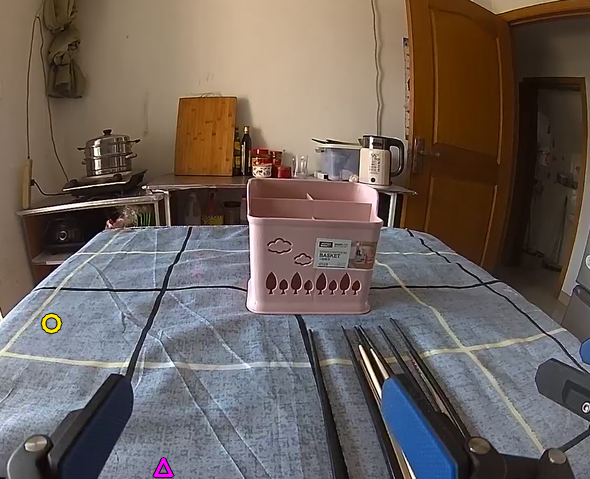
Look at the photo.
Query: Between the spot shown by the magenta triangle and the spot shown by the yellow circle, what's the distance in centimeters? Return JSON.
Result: {"value_cm": 24.0}
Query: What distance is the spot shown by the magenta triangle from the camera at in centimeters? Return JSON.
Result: {"value_cm": 14.6}
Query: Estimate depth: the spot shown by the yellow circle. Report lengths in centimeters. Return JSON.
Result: {"value_cm": 27.5}
